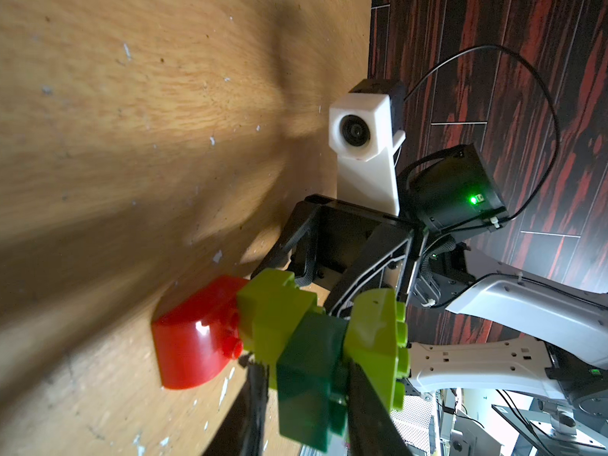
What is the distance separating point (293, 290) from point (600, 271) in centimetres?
81.1

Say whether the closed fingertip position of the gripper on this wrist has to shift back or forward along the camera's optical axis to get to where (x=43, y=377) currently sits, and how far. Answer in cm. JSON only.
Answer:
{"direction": "back", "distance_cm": 2.2}

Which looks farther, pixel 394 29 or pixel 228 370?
pixel 394 29

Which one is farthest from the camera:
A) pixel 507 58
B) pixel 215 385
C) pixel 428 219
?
pixel 507 58

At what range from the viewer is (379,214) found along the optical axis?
190mm

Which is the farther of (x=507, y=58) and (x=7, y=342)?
(x=507, y=58)

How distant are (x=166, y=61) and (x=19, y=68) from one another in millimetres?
48

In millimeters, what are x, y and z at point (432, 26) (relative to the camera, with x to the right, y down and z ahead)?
(271, -400, 548)

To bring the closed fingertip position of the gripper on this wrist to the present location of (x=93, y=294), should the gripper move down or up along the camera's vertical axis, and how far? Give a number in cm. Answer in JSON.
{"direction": "up", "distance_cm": 3.1}

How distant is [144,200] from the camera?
0.321ft

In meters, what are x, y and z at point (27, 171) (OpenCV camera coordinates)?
(-0.072, -0.014, 0.066)

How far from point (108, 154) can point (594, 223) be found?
83.8cm

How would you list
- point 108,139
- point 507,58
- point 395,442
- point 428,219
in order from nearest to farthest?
point 395,442, point 108,139, point 428,219, point 507,58

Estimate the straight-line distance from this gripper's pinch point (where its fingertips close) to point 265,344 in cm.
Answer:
2.9

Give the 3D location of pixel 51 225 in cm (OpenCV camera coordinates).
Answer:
(-7.1, -0.1, 7.1)

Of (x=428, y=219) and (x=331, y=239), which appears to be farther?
(x=428, y=219)

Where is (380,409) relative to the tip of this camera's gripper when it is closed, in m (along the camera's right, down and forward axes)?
(0.022, -0.004, -0.024)

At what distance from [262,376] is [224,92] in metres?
0.127

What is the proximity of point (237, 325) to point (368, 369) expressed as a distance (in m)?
0.065

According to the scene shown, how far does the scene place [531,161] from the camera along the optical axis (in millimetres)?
560

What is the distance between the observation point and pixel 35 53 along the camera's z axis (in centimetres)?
6.5

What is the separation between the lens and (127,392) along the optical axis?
3.89 inches

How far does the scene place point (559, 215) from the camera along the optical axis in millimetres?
573

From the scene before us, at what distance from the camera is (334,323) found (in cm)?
11.5

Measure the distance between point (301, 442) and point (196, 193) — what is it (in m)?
0.109

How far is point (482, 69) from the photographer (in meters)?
0.542

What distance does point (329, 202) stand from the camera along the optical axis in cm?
20.7
